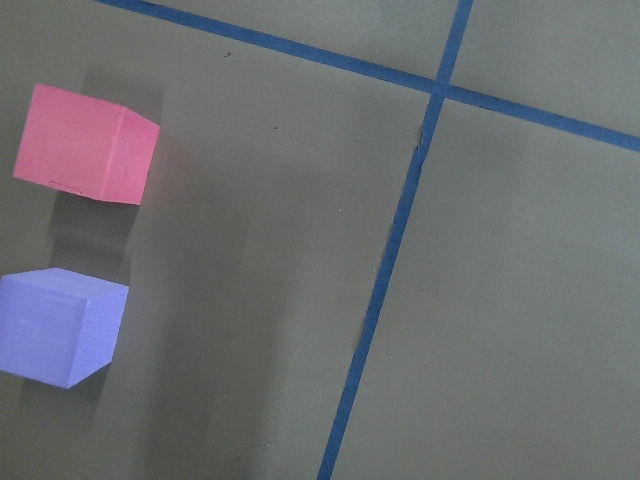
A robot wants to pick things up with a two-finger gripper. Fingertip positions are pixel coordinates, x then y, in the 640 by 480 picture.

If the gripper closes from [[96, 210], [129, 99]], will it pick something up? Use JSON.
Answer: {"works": true}

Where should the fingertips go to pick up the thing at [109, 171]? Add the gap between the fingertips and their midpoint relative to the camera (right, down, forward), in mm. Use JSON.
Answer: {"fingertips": [[90, 213], [103, 87]], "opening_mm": 88, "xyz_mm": [-156, -61, 323]}

